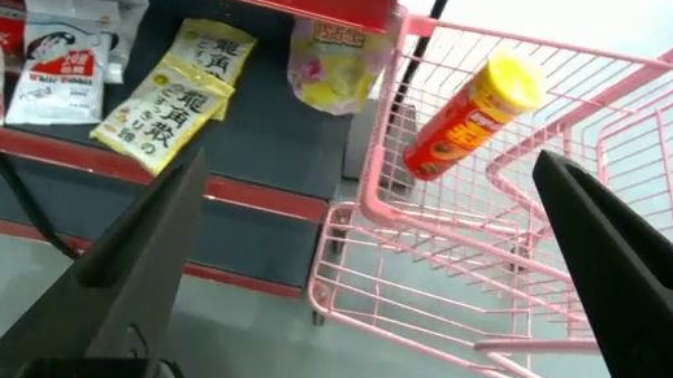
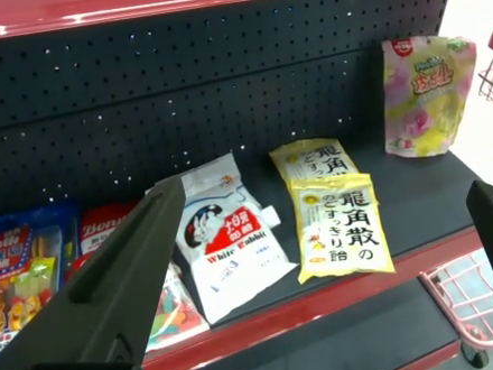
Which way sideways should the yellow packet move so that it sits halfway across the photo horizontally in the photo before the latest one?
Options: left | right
right
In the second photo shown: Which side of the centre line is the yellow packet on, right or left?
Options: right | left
right
